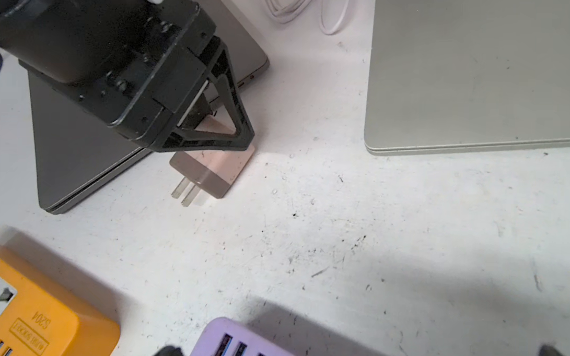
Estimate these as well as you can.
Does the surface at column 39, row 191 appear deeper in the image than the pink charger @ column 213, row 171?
Yes.
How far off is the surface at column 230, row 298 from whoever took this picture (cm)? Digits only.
23.2
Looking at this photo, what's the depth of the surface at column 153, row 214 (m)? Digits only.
0.289
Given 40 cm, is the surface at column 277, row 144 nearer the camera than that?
Yes.
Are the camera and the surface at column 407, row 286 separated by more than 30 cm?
No.
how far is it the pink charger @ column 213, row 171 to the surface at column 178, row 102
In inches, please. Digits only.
3.3
